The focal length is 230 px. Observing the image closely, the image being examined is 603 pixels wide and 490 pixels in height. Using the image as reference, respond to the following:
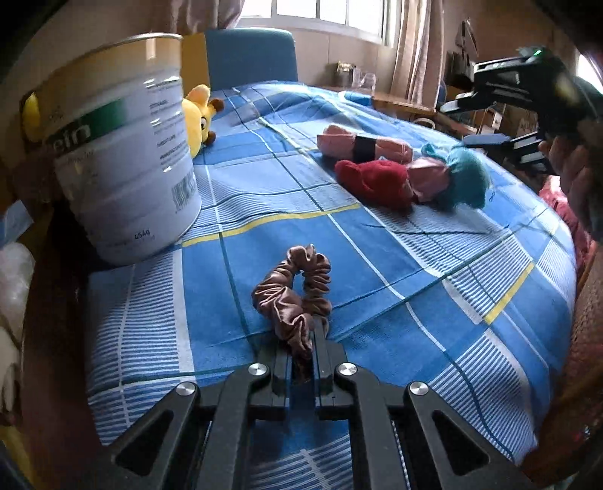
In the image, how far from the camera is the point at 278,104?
0.449m

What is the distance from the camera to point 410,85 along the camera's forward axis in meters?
1.039

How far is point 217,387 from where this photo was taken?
70 mm

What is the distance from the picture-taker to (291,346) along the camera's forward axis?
97mm

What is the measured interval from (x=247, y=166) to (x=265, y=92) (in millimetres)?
390

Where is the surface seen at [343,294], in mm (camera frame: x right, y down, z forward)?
(27, 19, 141)

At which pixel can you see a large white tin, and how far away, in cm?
[123, 150], 9.9 cm

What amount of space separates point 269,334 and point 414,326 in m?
0.084

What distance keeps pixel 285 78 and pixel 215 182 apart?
817 mm

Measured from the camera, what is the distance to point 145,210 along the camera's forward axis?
5.34 inches

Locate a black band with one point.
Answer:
[362, 147]

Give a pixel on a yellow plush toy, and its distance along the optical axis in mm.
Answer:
[197,116], 219 mm

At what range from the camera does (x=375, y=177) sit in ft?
0.680

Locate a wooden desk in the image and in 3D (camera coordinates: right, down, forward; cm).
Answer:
(404,104), at (47.6, -72.1, 78.7)

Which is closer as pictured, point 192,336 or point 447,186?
point 192,336

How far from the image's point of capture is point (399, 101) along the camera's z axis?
868 mm

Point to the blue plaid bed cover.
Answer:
(415, 264)

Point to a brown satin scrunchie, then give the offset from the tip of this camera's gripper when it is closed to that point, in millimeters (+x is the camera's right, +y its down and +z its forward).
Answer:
[291,291], offset (-3, -21, -19)

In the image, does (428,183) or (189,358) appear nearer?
(189,358)

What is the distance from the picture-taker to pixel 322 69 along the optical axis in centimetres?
97.6

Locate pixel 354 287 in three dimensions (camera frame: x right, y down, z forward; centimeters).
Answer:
(3.5, 1.5, 14.5)

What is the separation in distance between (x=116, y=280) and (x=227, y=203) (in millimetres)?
122

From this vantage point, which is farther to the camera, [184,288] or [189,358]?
[184,288]
